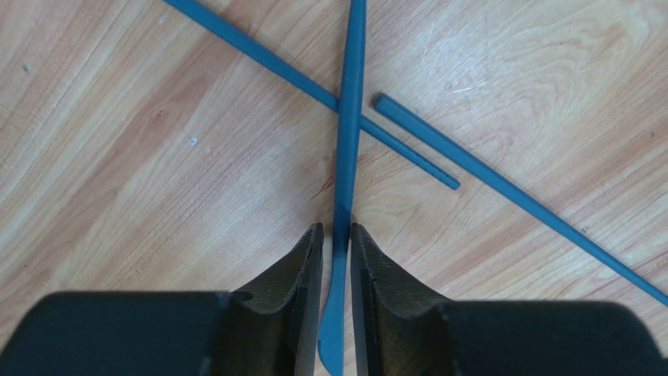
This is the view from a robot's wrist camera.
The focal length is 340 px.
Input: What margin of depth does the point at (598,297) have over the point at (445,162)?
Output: around 1.0 inches
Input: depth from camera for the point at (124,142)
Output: around 5.4 inches
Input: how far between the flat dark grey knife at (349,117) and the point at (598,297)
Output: around 6.1 inches
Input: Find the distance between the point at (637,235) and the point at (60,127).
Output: around 10.0 inches
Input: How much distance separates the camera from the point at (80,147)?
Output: around 5.4 inches
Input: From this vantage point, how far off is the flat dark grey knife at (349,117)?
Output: around 5.0 inches
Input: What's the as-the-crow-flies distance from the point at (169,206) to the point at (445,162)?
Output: around 4.8 inches
